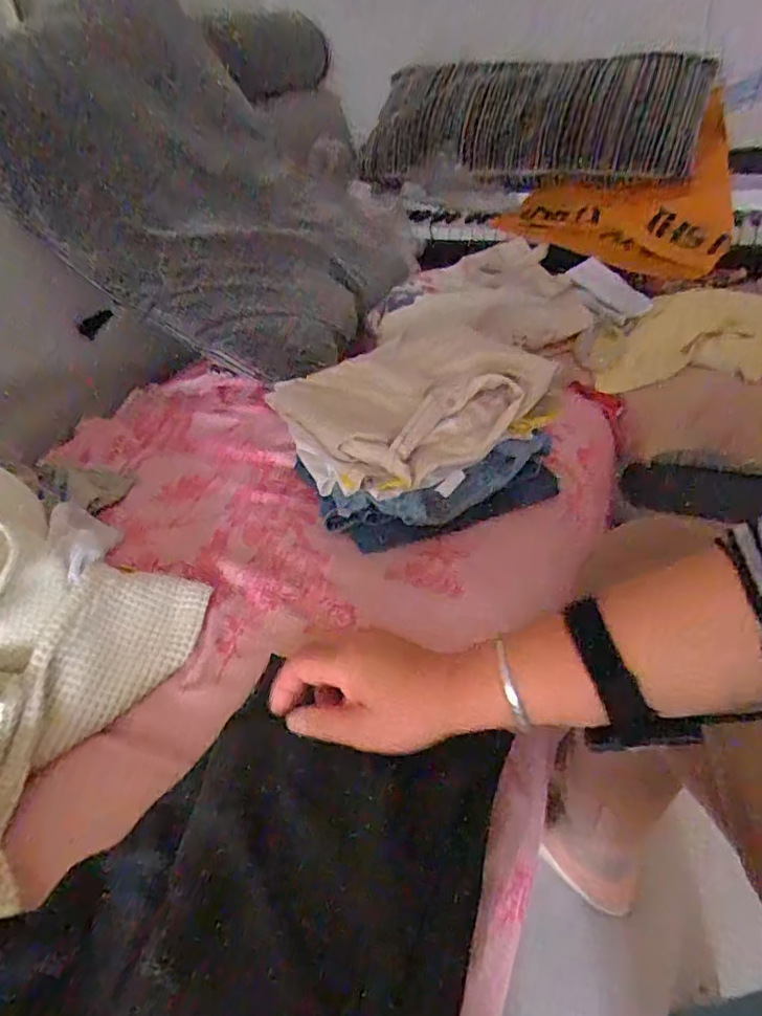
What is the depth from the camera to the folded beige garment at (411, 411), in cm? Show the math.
Edges: (301, 461), (551, 361)
Real size across the line of sight: about 30.6 cm
Apparent size = sqrt((551 - 301)^2 + (461 - 361)^2) = 269 px
Focal length: about 610 px
Distance = focal length * real size / apparent size = 610 * 30.6 / 269 = 69.4 cm
